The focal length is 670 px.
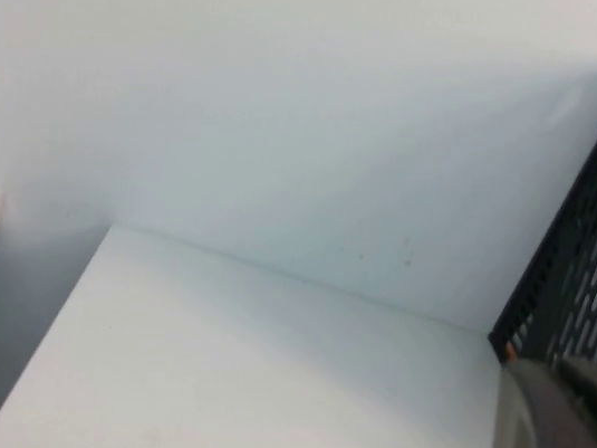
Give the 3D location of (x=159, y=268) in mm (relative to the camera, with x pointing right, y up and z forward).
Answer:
(-117, -37, 561)

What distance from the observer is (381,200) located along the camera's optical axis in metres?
0.59

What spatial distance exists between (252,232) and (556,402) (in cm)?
51.8

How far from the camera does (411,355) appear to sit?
576 mm

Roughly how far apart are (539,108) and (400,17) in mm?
138

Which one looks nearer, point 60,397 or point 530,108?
point 60,397

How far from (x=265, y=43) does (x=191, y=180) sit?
0.441 ft

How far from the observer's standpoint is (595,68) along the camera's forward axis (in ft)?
1.76

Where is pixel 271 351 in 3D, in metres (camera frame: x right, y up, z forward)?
(-0.020, -0.097, 0.510)

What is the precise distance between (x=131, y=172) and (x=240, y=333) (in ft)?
0.57

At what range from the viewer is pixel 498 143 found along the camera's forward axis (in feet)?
1.86

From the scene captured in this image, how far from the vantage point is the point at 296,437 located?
433 mm

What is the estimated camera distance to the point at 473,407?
1.768 feet

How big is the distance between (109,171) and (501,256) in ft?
1.17

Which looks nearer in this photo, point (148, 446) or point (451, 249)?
point (148, 446)

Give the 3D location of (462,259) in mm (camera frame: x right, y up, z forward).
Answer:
(150, -33, 621)

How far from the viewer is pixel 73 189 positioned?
0.58 meters

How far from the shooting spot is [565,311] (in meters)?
0.55

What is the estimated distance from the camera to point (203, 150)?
0.57m

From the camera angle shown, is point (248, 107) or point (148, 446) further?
point (248, 107)

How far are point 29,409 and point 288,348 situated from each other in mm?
203
